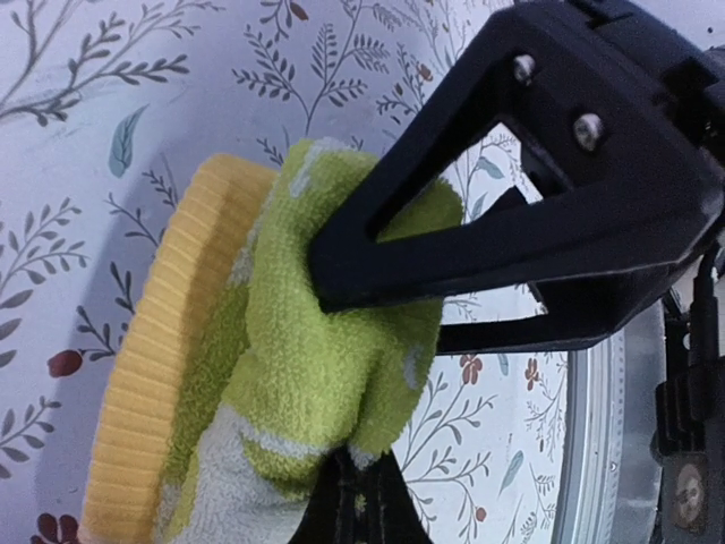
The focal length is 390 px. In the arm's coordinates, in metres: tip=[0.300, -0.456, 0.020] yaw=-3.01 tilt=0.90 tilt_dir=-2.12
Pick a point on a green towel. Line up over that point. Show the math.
Green towel: at (288, 382)
Spot straight below the gripper: (313, 444)
Gap right in the image ≈ -0.027 m
Gap up in the image ≈ 0.024 m
Image right, in the arm's axes = (cos(yaw), sin(yaw)) = (cos(-3.01), sin(-3.01)) = (-0.991, -0.131)
Image up, in the arm's axes = (-sin(yaw), cos(yaw)) = (0.131, -0.991)
Move = gap right * image right + gap up * image up = -0.027 * (-0.991, -0.131) + 0.024 * (0.131, -0.991) = (0.030, -0.020) m
New position = tip + move = (0.300, -0.456) + (0.030, -0.020) = (0.330, -0.476) m
Length of the move = sqrt(0.030^2 + (-0.020)^2) = 0.036 m
Already lined up (within 0.02 m)? 0.036 >= 0.02, so no
